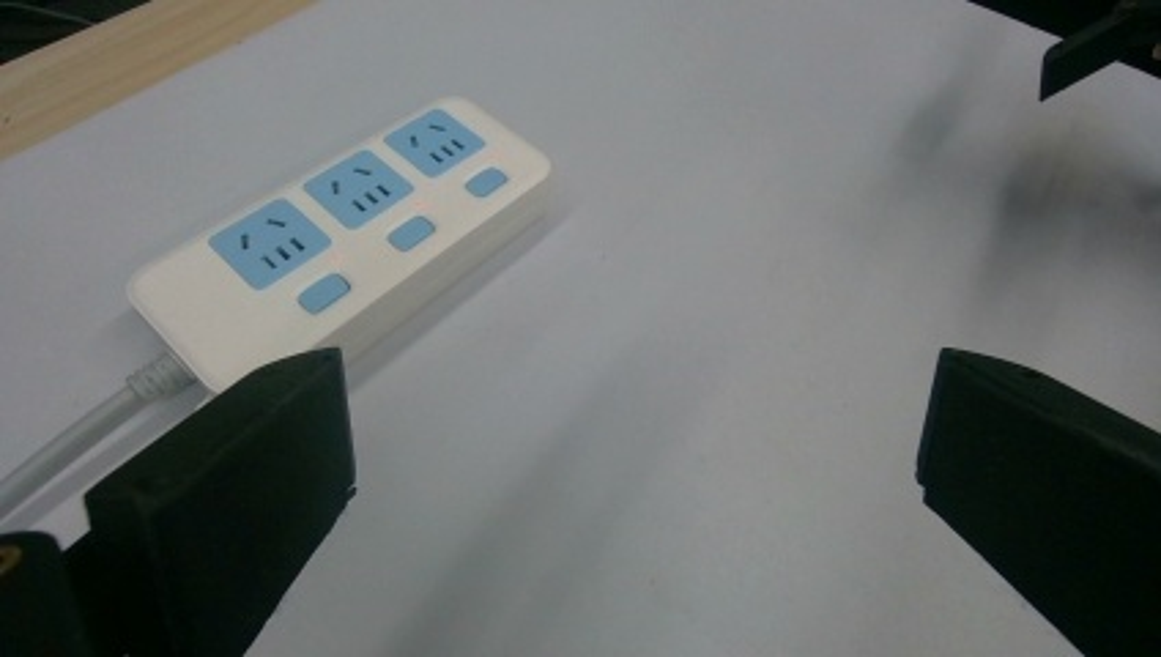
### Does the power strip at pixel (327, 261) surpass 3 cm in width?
Yes.

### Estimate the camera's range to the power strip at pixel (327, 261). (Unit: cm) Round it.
23 cm.

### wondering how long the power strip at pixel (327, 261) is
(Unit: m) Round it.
0.17 m.

